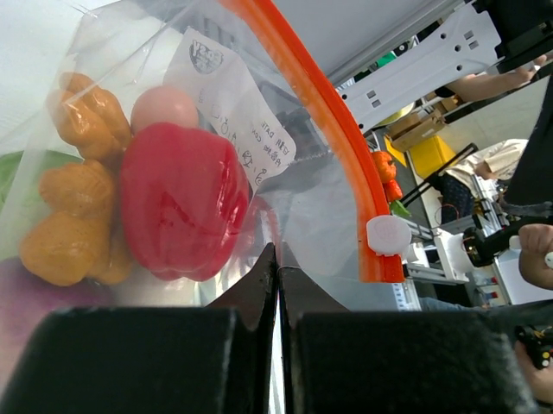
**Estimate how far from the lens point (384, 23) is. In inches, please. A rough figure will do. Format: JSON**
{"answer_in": 25}

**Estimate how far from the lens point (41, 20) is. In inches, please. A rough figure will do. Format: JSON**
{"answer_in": 14}

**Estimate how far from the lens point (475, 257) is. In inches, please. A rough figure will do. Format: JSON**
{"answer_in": 36}

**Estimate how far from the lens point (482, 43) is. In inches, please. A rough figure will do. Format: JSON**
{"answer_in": 13}

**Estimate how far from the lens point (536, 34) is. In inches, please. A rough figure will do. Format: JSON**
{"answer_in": 13}

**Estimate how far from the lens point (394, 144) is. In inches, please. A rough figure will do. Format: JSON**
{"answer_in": 149}

